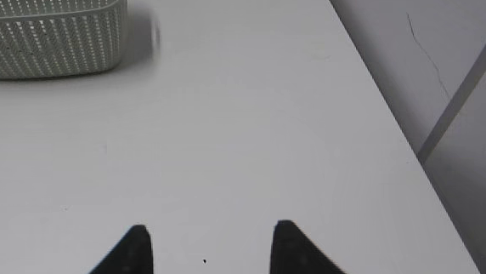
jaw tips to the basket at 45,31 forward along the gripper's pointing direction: 38cm
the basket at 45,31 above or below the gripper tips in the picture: Above
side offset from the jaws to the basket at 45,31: Left 17cm
